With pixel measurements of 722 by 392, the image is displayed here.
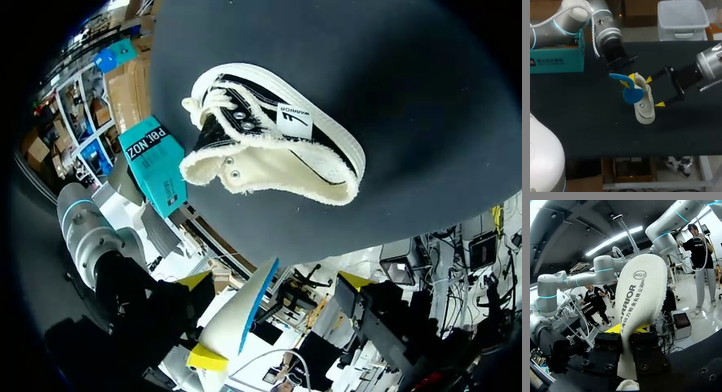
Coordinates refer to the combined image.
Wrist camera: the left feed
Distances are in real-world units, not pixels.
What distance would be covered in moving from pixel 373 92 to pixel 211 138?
161mm

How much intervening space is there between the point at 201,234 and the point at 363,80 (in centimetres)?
138.9

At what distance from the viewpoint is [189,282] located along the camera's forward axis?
0.253 ft

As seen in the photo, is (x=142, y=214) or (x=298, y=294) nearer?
(x=298, y=294)

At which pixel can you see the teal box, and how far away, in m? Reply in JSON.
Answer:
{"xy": [155, 159], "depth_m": 0.377}

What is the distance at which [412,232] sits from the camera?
0.592ft

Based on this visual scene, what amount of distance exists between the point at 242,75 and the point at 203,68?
0.124 m

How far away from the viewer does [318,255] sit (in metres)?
0.368

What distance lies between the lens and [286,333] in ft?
9.500

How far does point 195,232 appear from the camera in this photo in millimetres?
1286

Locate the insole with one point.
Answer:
(244,314)

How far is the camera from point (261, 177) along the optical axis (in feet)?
0.639

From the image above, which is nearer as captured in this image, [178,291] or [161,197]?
[178,291]

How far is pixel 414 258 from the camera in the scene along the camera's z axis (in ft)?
2.310

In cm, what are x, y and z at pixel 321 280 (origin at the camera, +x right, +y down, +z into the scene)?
(73.6, 106.4, 228.8)

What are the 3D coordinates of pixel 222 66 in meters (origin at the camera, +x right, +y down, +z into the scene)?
(-0.064, -0.182, 0.158)

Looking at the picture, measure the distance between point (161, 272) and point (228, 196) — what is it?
2.922 meters

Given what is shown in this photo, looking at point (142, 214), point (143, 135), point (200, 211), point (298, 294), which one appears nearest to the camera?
point (143, 135)

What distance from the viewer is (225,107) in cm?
14.2
